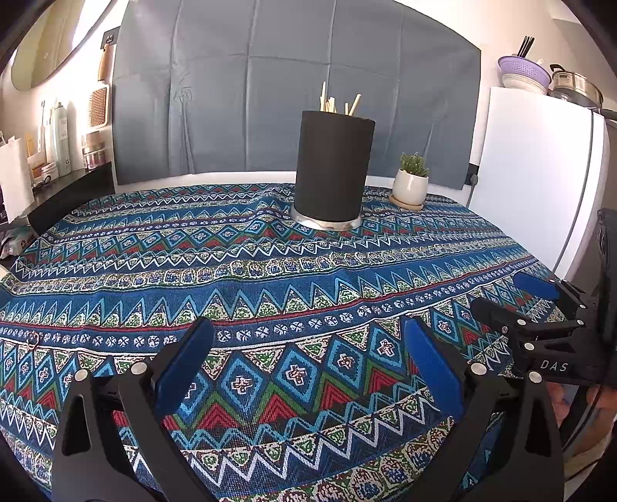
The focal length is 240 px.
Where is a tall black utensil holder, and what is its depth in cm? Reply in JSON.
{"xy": [335, 141], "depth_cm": 28.4}
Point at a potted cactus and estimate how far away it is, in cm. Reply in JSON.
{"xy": [410, 187], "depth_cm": 46.0}
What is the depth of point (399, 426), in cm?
11.3
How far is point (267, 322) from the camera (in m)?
0.185
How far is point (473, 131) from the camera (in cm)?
65.1
